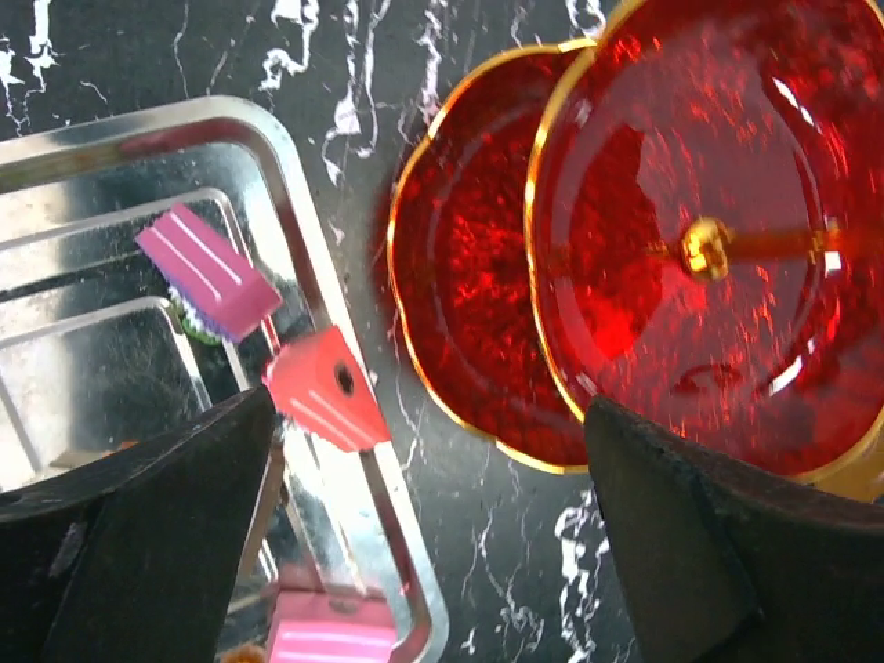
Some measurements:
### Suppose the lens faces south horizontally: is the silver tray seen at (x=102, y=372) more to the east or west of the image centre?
east

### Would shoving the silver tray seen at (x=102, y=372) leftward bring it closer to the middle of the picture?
no

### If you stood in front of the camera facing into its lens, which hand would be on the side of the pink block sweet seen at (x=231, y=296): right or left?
right

